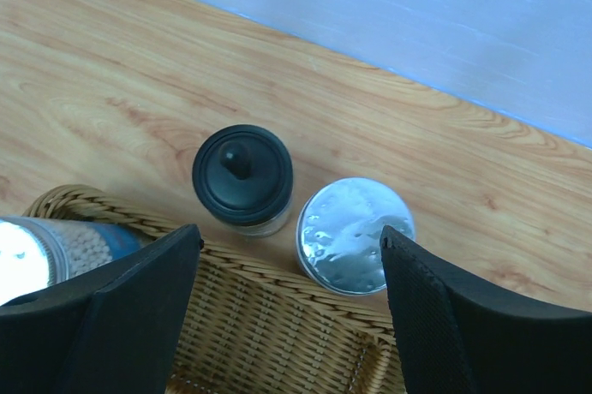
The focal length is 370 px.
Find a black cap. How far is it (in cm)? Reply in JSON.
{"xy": [242, 163], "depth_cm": 19.2}
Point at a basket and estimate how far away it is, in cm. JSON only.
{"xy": [280, 337], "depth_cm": 30.2}
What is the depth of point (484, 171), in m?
0.343
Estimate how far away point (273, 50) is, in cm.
36.2
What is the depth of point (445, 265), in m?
0.101
